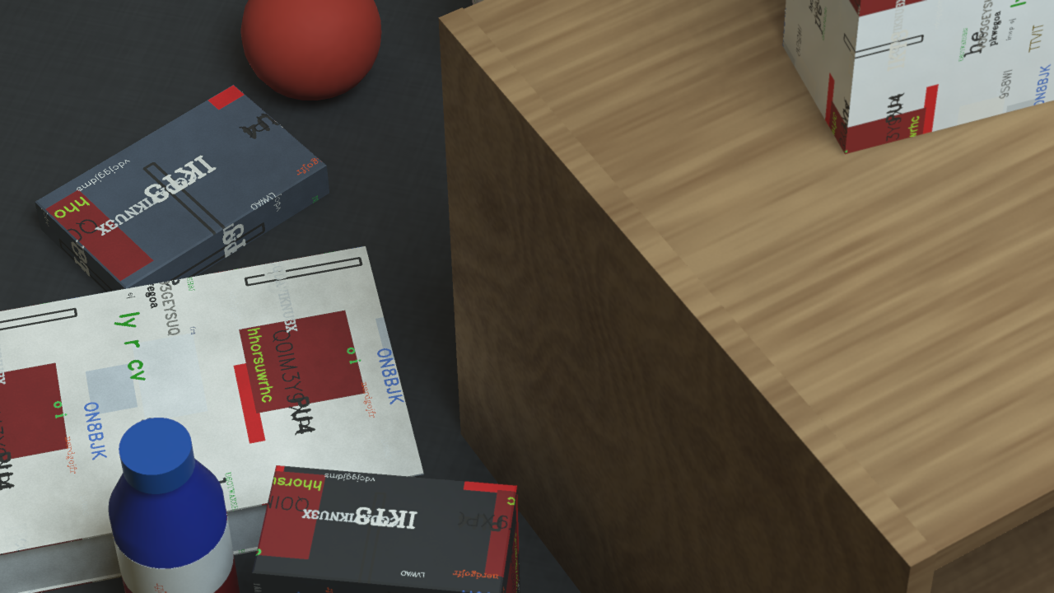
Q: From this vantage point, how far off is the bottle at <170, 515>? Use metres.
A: Roughly 1.14 metres
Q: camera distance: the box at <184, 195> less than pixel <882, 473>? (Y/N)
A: N
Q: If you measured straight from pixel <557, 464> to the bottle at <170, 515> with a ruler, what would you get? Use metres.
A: Roughly 0.17 metres
